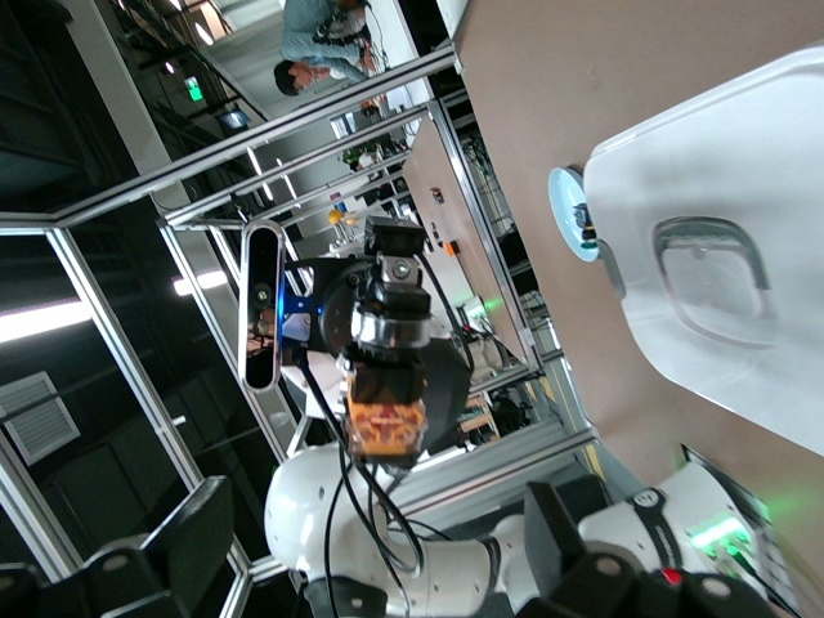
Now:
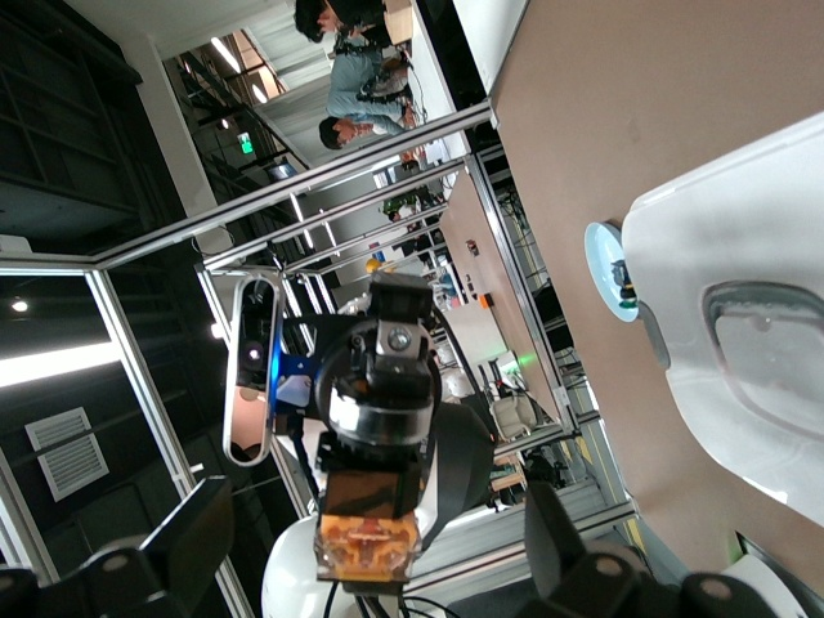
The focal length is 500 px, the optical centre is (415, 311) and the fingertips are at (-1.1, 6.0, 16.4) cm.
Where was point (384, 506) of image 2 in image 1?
[398, 395]
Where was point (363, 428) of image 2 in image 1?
[380, 335]
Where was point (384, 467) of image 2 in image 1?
[397, 365]
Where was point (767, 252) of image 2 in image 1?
[702, 192]
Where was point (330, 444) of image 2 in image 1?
[353, 353]
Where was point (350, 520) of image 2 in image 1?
[373, 407]
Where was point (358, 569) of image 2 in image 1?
[380, 446]
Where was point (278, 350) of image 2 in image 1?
[283, 291]
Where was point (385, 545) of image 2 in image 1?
[399, 427]
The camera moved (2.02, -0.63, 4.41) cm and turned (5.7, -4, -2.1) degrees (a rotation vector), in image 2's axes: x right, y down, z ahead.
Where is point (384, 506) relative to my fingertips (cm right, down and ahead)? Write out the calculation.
Same point in image 1: (398, 395)
Lens distortion: small
With the camera's turn undone = (398, 395) rotated by (-5.7, 4, 2.1) degrees = (429, 447)
Disparity in y = 447 - 506 = -59 px
Pixels from centre = 447 - 311 = 136 px
Depth = (focal length × move down - pixels from centre × move ahead) / disparity = (500 × (-0.63) - 136 × 4.41) / (-59) = (-315 - 599.76) / (-59) = -914.76 / (-59) = 15.5 cm
Right of the camera = (x - centre x) × depth / focal length = (384 - 415) × 15.5 / 500 = -1.0 cm
Down from the camera = (y - centre y) × depth / focal length = (506 - 311) × 15.5 / 500 = 6.0 cm
Offset = (right, down, depth) - fingertips = (-1.0, 6.0, 15.5) - (-1.1, 6.0, 16.4) = (0.1, 0.0, -0.9) cm
Between the fingers? yes
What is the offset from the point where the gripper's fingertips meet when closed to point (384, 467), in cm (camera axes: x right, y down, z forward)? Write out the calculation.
Same point in image 1: (397, 365)
Lens distortion: small
With the camera's turn undone = (397, 365) rotated by (-5.7, 4, 2.1) degrees = (429, 416)
Disparity in y = 416 - 467 = -51 px
Pixels from centre = 416 - 311 = 105 px
Depth = (focal length × move down - pixels from centre × move ahead) / disparity = (500 × (-0.63) - 105 × 4.41) / (-51) = (-315 - 463.05) / (-51) = -778.05 / (-51) = 15.3 cm
Right of the camera = (x - centre x) × depth / focal length = (384 - 415) × 15.3 / 500 = -0.9 cm
Down from the camera = (y - centre y) × depth / focal length = (467 - 311) × 15.3 / 500 = 4.8 cm
Offset = (right, down, depth) - fingertips = (-0.9, 4.8, 15.3) - (-1.1, 6.0, 16.4) = (0.2, -1.2, -1.1) cm
Between the fingers? maybe
